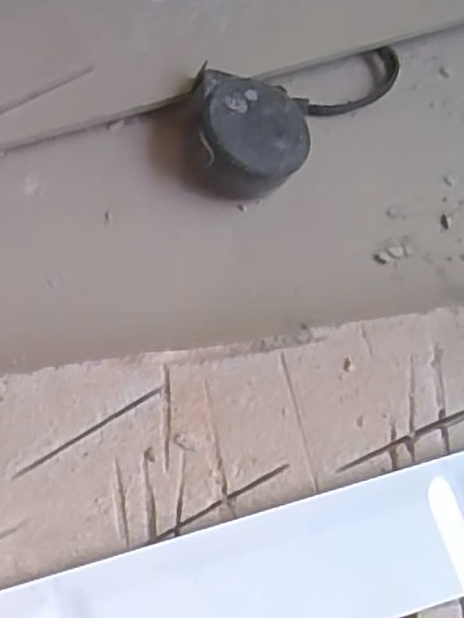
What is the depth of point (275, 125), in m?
0.39
